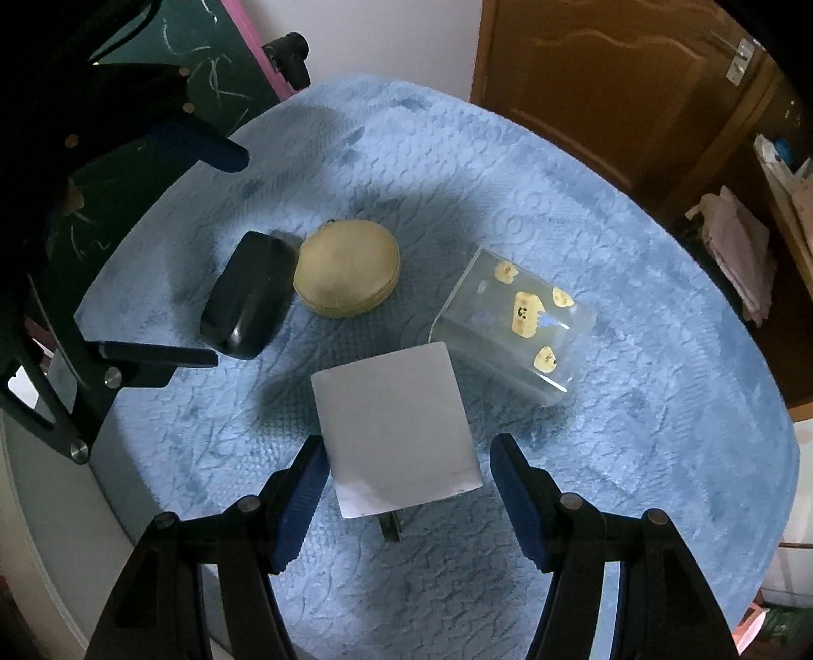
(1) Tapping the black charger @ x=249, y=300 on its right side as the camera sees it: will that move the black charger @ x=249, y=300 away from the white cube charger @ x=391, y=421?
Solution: yes
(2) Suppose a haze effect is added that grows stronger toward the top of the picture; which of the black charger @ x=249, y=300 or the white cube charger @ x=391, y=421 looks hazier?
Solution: the black charger
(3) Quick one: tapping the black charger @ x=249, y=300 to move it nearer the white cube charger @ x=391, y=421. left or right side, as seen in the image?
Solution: left
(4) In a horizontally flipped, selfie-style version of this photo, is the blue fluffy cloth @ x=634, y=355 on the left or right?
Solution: left
